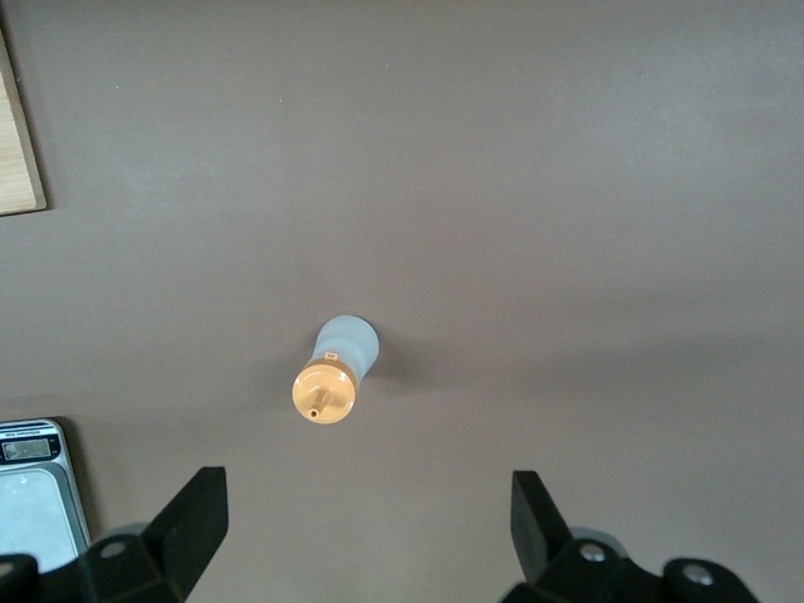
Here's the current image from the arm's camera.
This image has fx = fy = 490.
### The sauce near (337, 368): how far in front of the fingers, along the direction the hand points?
About 239 mm.

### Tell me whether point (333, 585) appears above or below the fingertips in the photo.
Point (333, 585) appears below the fingertips in the photo.

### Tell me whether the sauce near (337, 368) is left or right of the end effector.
Easy: left.

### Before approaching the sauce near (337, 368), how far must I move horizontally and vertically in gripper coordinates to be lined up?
Move the gripper 43 mm to the left and 22 mm down.

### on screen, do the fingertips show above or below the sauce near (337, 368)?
The fingertips appear below the sauce near (337, 368) in the photo.

